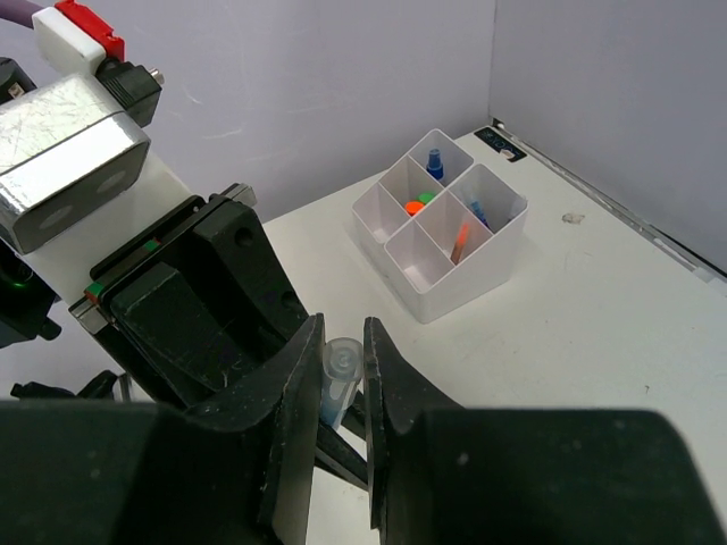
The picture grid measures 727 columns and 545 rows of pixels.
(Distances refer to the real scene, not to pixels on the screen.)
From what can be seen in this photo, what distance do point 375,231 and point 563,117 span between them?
35.4cm

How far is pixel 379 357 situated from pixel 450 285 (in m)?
0.431

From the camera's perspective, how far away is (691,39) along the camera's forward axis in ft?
1.589

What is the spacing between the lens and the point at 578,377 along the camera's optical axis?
0.490 m

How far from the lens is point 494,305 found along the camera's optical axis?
56.2 centimetres

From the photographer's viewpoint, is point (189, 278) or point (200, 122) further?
point (200, 122)

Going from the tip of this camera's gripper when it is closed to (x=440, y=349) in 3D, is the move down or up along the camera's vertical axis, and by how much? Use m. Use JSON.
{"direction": "down", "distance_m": 0.067}

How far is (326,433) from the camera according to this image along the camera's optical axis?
0.168 metres

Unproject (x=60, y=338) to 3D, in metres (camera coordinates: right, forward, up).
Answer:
(-0.432, 0.627, -0.085)

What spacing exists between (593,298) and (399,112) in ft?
1.442

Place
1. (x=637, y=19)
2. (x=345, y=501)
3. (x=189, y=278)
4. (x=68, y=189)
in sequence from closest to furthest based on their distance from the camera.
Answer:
(x=68, y=189)
(x=189, y=278)
(x=345, y=501)
(x=637, y=19)

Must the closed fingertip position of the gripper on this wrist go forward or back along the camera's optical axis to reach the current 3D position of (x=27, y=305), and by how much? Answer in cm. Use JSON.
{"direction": "forward", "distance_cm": 7.8}

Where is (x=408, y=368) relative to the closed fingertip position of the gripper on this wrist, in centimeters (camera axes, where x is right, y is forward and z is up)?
(1.6, -5.0, -0.3)

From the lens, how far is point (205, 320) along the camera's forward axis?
15.1 centimetres

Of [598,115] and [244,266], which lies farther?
[598,115]

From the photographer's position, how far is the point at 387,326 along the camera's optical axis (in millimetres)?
566

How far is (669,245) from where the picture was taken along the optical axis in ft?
1.912

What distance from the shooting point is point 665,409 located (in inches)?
17.95

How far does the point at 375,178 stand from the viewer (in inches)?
29.38

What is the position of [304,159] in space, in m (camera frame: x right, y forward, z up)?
(-0.099, 0.744, 0.200)

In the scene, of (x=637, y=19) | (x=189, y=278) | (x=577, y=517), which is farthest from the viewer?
(x=637, y=19)

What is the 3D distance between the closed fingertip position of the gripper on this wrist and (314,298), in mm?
464

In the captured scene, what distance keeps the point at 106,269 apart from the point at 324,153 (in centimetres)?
64.3

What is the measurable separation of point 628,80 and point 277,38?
18.32 inches

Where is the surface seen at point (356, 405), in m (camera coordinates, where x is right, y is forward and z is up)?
(-0.003, 0.178, -0.051)

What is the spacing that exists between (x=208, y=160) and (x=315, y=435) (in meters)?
0.640

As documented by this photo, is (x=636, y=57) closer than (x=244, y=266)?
No
